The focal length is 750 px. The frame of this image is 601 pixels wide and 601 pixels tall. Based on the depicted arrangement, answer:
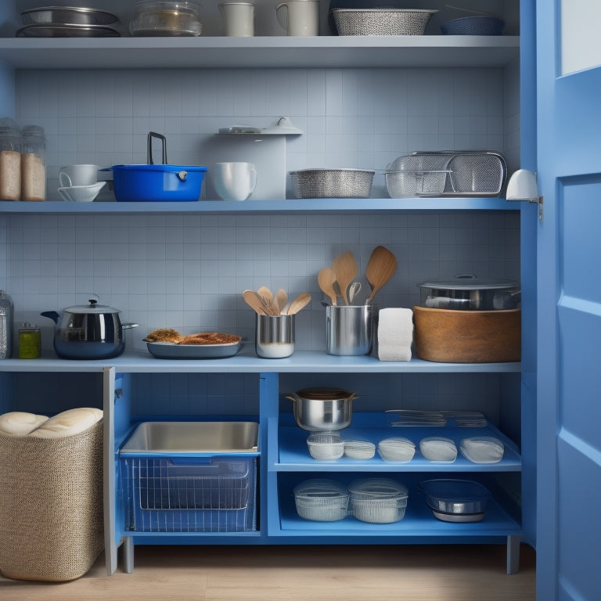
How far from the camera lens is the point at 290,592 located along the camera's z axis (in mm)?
2295

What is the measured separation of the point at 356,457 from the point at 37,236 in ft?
4.80

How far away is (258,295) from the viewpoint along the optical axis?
8.89ft

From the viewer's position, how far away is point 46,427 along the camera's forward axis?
229 centimetres

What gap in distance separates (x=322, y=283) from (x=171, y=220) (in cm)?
63

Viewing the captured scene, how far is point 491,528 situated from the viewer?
2.43m

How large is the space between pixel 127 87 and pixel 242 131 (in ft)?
1.72

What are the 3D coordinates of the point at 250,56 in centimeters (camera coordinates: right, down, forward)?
(-17, -86, 261)

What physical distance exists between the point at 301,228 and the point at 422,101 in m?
0.66

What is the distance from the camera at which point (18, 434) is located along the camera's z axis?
2291 millimetres

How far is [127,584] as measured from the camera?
233 centimetres

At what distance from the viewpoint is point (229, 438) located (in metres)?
2.75

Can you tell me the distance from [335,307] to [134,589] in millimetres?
1123

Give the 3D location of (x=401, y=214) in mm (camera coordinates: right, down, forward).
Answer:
(387, -328, 2848)

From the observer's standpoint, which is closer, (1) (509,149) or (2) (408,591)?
(2) (408,591)

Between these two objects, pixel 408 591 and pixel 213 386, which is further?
pixel 213 386

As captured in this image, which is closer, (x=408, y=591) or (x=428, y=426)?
(x=408, y=591)

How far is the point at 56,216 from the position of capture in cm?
284

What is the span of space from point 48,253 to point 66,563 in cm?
115

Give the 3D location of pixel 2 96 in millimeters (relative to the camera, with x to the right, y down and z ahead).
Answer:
(-1072, -734, 2682)

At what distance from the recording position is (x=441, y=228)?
286 centimetres
